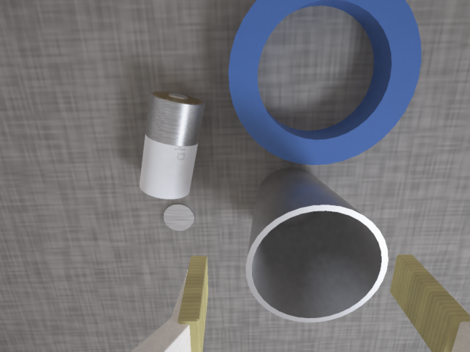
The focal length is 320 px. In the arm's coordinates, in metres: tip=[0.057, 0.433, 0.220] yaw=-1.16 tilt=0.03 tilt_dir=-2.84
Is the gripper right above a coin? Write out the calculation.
Coin: pixel (178, 217)
Going straight down, the gripper lands at: (263, 152)
Offset right in the picture ≈ -0.062 m
Offset up in the picture ≈ -0.050 m
Picture right, in the arm's axes = (cos(yaw), sin(yaw)) = (cos(-1.16), sin(-1.16)) = (0.399, -0.917)
Picture up, in the arm's axes = (-sin(yaw), cos(yaw)) = (0.917, 0.399)
Move = offset right * picture right + offset up * picture up = -0.062 * (0.399, -0.917) + (-0.050) * (0.917, 0.399) = (-0.071, 0.037) m
Target = tip + move = (0.057, 0.433) + (-0.071, 0.037) = (-0.014, 0.470) m
Length of the move = sqrt((-0.071)^2 + 0.037^2) = 0.080 m
Lined up (within 0.02 m)? 0.080 >= 0.02, so no
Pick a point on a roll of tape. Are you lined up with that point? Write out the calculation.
Roll of tape: pixel (379, 100)
Going straight down, the gripper lands at: (263, 152)
Offset right in the picture ≈ 0.065 m
Offset up in the picture ≈ 0.039 m
Picture right, in the arm's axes = (cos(yaw), sin(yaw)) = (cos(-1.16), sin(-1.16)) = (0.399, -0.917)
Picture up, in the arm's axes = (-sin(yaw), cos(yaw)) = (0.917, 0.399)
Move = offset right * picture right + offset up * picture up = 0.065 * (0.399, -0.917) + 0.039 * (0.917, 0.399) = (0.062, -0.044) m
Target = tip + move = (0.057, 0.433) + (0.062, -0.044) = (0.119, 0.389) m
Length of the move = sqrt(0.062^2 + (-0.044)^2) = 0.076 m
Lined up (within 0.02 m)? 0.076 >= 0.02, so no
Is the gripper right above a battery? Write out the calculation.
Battery: pixel (170, 144)
Going straight down, the gripper lands at: (263, 152)
Offset right in the picture ≈ -0.058 m
Offset up in the picture ≈ 0.015 m
Picture right, in the arm's axes = (cos(yaw), sin(yaw)) = (cos(-1.16), sin(-1.16)) = (0.399, -0.917)
Picture up, in the arm's axes = (-sin(yaw), cos(yaw)) = (0.917, 0.399)
Move = offset right * picture right + offset up * picture up = -0.058 * (0.399, -0.917) + 0.015 * (0.917, 0.399) = (-0.009, 0.059) m
Target = tip + move = (0.057, 0.433) + (-0.009, 0.059) = (0.048, 0.492) m
Length of the move = sqrt((-0.009)^2 + 0.059^2) = 0.060 m
Lined up (within 0.02 m)? 0.060 >= 0.02, so no
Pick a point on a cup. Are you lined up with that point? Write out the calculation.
Cup: pixel (311, 249)
Going straight down, the gripper lands at: (263, 152)
Offset right in the picture ≈ 0.031 m
Offset up in the picture ≈ -0.058 m
Picture right, in the arm's axes = (cos(yaw), sin(yaw)) = (cos(-1.16), sin(-1.16)) = (0.399, -0.917)
Picture up, in the arm's axes = (-sin(yaw), cos(yaw)) = (0.917, 0.399)
Move = offset right * picture right + offset up * picture up = 0.031 * (0.399, -0.917) + (-0.058) * (0.917, 0.399) = (-0.041, -0.052) m
Target = tip + move = (0.057, 0.433) + (-0.041, -0.052) = (0.016, 0.381) m
Length of the move = sqrt((-0.041)^2 + (-0.052)^2) = 0.066 m
Lined up (within 0.02 m)? 0.066 >= 0.02, so no
